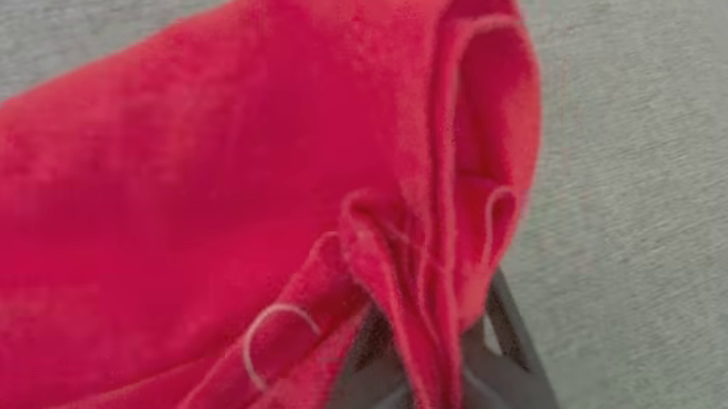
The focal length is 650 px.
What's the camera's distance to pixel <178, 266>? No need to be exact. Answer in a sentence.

Seen from the camera, pixel <178, 266> lies at a depth of 6 inches.

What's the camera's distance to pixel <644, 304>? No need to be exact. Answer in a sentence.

Seen from the camera, pixel <644, 304> lies at a depth of 7 inches.

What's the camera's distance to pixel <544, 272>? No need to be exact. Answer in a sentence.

Seen from the camera, pixel <544, 272> lies at a depth of 7 inches.

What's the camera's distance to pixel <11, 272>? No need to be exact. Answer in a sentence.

Seen from the camera, pixel <11, 272> lies at a depth of 6 inches.

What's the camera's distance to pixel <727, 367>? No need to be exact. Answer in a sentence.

Seen from the camera, pixel <727, 367> lies at a depth of 7 inches.

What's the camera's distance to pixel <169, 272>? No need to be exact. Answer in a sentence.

Seen from the camera, pixel <169, 272> lies at a depth of 6 inches.

